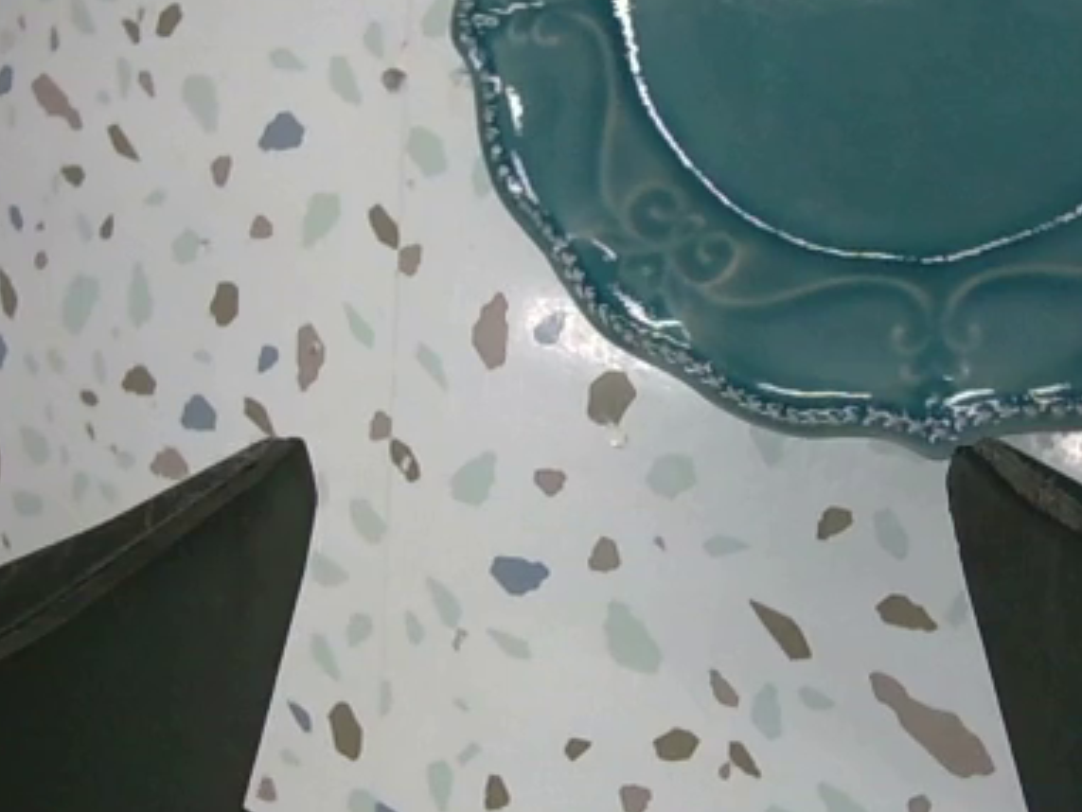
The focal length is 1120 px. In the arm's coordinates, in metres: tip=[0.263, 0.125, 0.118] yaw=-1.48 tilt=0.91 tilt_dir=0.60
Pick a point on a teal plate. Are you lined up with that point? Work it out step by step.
Teal plate: pixel (975, 15)
Where the gripper would land, going straight down: (858, 373)
Gap right in the image: about 0.017 m
Gap up in the image: about 0.070 m
Image right, in the arm's axes = (cos(yaw), sin(yaw)) = (cos(-1.48), sin(-1.48)) = (0.091, -0.996)
Image up, in the arm's axes = (-sin(yaw), cos(yaw)) = (0.996, 0.091)
Move = gap right * image right + gap up * image up = 0.017 * (0.091, -0.996) + 0.070 * (0.996, 0.091) = (0.071, -0.011) m
Goal = tip + move = (0.263, 0.125) + (0.071, -0.011) = (0.334, 0.114) m
Length of the move = sqrt(0.071^2 + (-0.011)^2) = 0.072 m
Lined up (within 0.02 m)? 0.072 >= 0.02, so no
